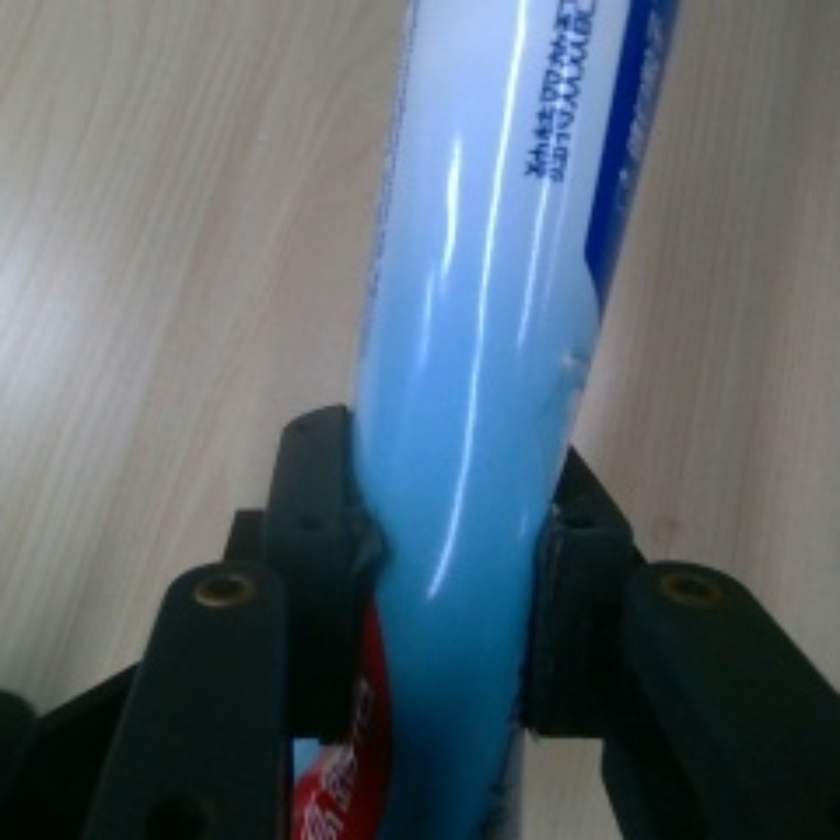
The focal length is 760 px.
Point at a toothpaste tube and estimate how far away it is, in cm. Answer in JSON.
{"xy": [530, 75], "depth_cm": 7.0}
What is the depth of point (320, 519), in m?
0.079
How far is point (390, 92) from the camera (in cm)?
22.3
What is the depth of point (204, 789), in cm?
4.9
